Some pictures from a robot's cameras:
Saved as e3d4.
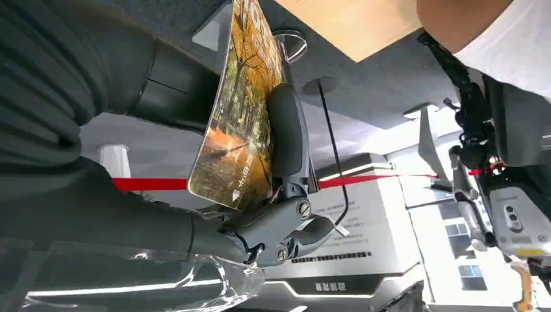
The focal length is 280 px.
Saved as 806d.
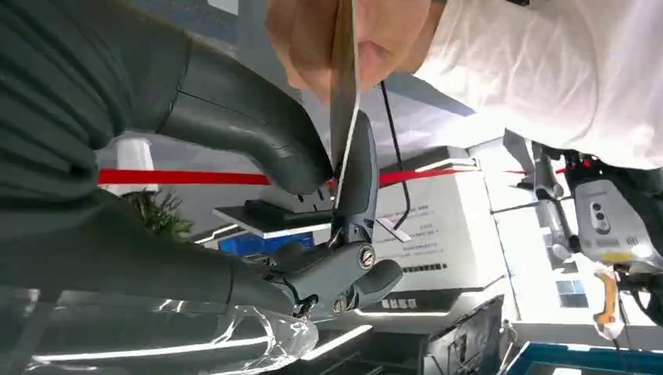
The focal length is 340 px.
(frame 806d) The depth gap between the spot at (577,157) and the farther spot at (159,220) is 0.94 m.
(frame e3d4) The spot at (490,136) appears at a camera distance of 1.78 m.
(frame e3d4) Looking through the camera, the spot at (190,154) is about 3.42 m away.
